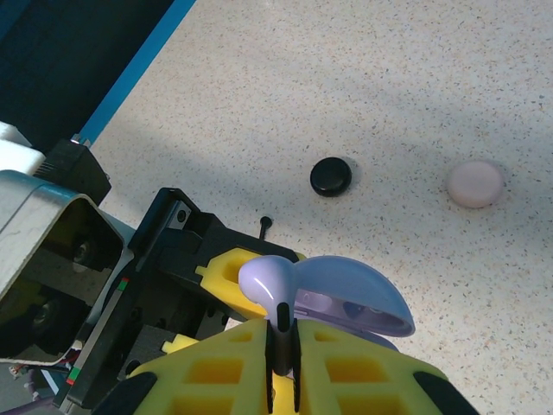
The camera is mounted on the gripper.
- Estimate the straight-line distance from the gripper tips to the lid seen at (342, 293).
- 21mm
